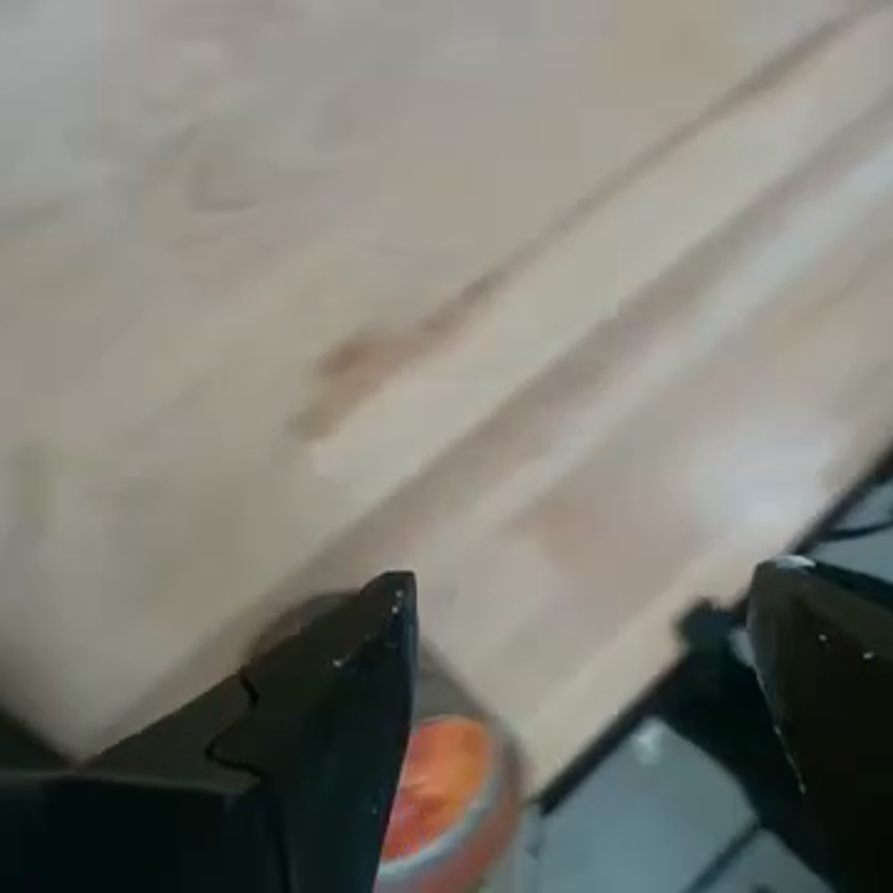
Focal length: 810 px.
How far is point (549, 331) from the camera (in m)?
0.33
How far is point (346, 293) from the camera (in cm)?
27.9
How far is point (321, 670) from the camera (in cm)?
7.4
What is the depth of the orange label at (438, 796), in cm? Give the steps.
Physical size ≈ 4.2 cm
Edge pixels: (427, 844), (458, 719)
Apparent size = √((458 − 427)² + (844 − 719)²) = 129 px
Distance = focal length × physical size / apparent size = 810 × 4.2 / 129 = 26.4 cm
